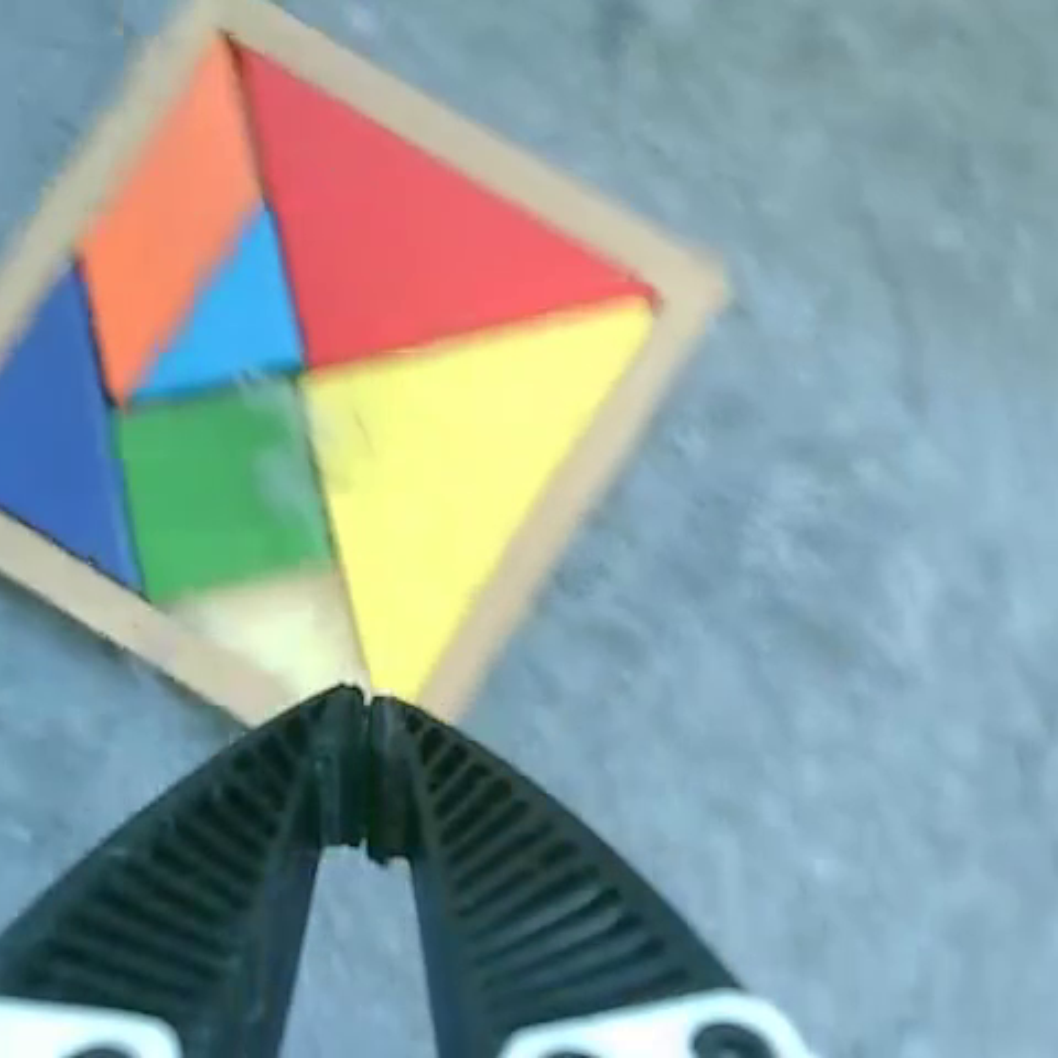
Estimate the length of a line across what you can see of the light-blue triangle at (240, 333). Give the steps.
Real size: about 2.2 cm
Edges: (196, 303), (292, 369)
Size in pixels = sqrt((292 - 196)^2 + (369 - 303)^2) = 116 px
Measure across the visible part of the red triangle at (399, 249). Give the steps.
Real size: about 4.3 cm
Edges: (332, 362), (449, 168)
Size in pixels = sqrt((449 - 332)^2 + (362 - 168)^2) = 227 px
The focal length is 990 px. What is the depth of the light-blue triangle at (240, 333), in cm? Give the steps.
Distance from the camera = focal length * real size / size in pixels = 990 * 2.2 / 116 = 18.8 cm
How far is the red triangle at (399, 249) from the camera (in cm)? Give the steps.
Distance from the camera = focal length * real size / size in pixels = 990 * 4.3 / 227 = 18.8 cm
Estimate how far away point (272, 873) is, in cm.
9.4
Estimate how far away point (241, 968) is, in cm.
8.3
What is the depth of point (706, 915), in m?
0.190
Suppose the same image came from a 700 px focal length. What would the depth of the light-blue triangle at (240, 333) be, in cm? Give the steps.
Distance from the camera = focal length * real size / size in pixels = 700 * 2.2 / 116 = 13.3 cm
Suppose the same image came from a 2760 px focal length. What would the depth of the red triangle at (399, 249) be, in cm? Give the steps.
Distance from the camera = focal length * real size / size in pixels = 2760 * 4.3 / 227 = 52.3 cm
